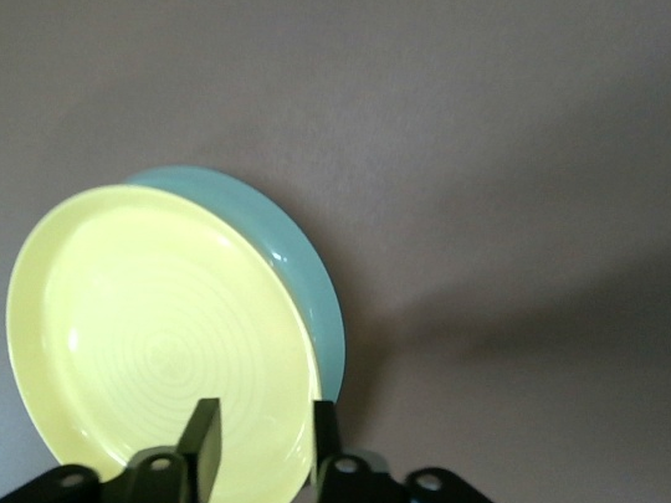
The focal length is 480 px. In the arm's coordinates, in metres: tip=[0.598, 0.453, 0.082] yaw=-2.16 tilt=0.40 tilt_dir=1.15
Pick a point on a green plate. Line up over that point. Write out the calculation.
Green plate: at (314, 291)
Where the gripper would land: (327, 362)
Error right in the image ~ -0.010 m
Error up in the image ~ 0.031 m
Image right, in the arm's axes = (cos(yaw), sin(yaw)) = (cos(-2.16), sin(-2.16)) = (-0.556, -0.831)
Image up, in the arm's axes = (-sin(yaw), cos(yaw)) = (0.831, -0.556)
Move = error right * image right + error up * image up = -0.010 * (-0.556, -0.831) + 0.031 * (0.831, -0.556) = (0.031, -0.009) m
New position = tip + move = (0.598, 0.453) + (0.031, -0.009) = (0.629, 0.444) m
Distance to move = sqrt(0.031**2 + (-0.009)**2) = 0.032 m
Lined up to begin with (within 0.02 m)? 0.032 >= 0.02, so no
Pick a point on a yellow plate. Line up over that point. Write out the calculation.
Yellow plate: at (148, 342)
Where the gripper would land: (327, 362)
Error right in the image ~ -0.100 m
Error up in the image ~ -0.003 m
Image right, in the arm's axes = (cos(yaw), sin(yaw)) = (cos(-2.16), sin(-2.16)) = (-0.556, -0.831)
Image up, in the arm's axes = (-sin(yaw), cos(yaw)) = (0.831, -0.556)
Move = error right * image right + error up * image up = -0.100 * (-0.556, -0.831) + (-0.003) * (0.831, -0.556) = (0.053, 0.085) m
New position = tip + move = (0.598, 0.453) + (0.053, 0.085) = (0.651, 0.538) m
Distance to move = sqrt(0.053**2 + 0.085**2) = 0.100 m
Lined up to begin with (within 0.02 m)? 0.100 >= 0.02, so no
